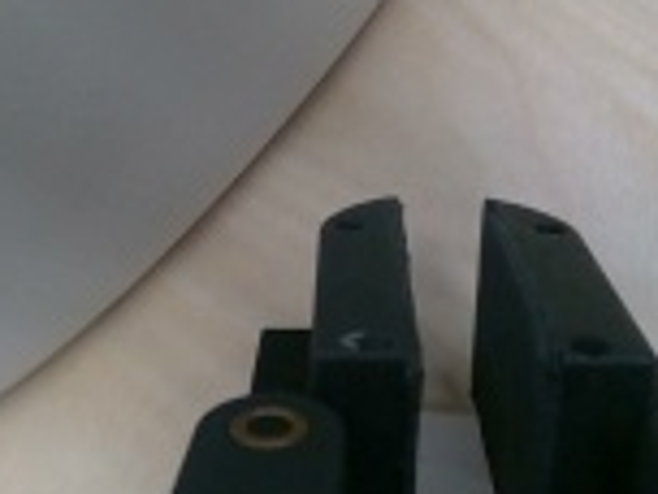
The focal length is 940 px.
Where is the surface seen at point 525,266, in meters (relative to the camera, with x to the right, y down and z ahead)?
(0.018, 0.002, 0.084)

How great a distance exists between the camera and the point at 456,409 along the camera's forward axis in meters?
0.10

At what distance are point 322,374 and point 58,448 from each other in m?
0.06

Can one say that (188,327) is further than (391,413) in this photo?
Yes

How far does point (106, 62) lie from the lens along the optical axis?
0.09 metres

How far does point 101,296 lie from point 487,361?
5.4 centimetres

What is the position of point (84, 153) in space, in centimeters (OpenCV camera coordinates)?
(-2.6, -1.0, 10.0)

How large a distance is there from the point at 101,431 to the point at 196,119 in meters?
0.04

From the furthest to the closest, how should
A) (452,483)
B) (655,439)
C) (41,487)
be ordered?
(41,487) > (452,483) > (655,439)

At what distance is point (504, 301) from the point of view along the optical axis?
8.5 cm

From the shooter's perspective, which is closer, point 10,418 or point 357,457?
point 357,457

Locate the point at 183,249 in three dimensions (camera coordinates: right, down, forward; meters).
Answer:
(-0.020, 0.000, 0.130)

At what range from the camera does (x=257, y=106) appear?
0.403 ft

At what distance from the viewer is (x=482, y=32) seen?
0.14m

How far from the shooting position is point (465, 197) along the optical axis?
12.9cm

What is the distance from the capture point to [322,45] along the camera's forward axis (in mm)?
130

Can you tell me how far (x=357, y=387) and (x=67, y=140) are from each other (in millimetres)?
43

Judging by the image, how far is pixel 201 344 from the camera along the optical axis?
12.4 centimetres

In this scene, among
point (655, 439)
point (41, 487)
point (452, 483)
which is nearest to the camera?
point (655, 439)

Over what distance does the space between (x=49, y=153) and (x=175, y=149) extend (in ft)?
0.07

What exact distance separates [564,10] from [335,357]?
0.09 metres

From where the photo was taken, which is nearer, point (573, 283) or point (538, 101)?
point (573, 283)

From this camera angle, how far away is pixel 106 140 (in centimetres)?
10.1
